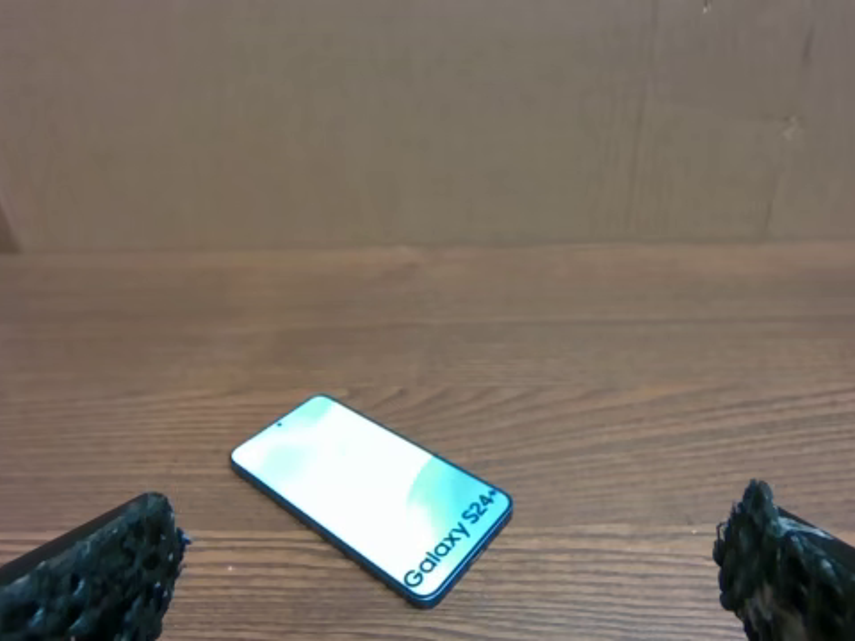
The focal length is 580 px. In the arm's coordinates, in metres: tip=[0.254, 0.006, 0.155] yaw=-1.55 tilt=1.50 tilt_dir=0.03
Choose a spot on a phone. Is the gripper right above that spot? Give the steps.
Phone: at (401, 508)
Going straight down, the gripper lands: below the image
Offset right in the image ≈ -0.032 m
Offset up in the image ≈ 0.145 m
Image right, in the arm's axes = (cos(yaw), sin(yaw)) = (cos(-1.55), sin(-1.55)) = (0.021, -1.000)
Image up, in the arm's axes = (-sin(yaw), cos(yaw)) = (1.000, 0.021)
Move = offset right * image right + offset up * image up = -0.032 * (0.021, -1.000) + 0.145 * (1.000, 0.021) = (0.144, 0.035) m
Target = tip + move = (0.254, 0.006) + (0.144, 0.035) = (0.398, 0.041) m
Length of the move = sqrt(0.144^2 + 0.035^2) = 0.148 m
Lined up (within 0.02 m)? 0.148 >= 0.02, so no
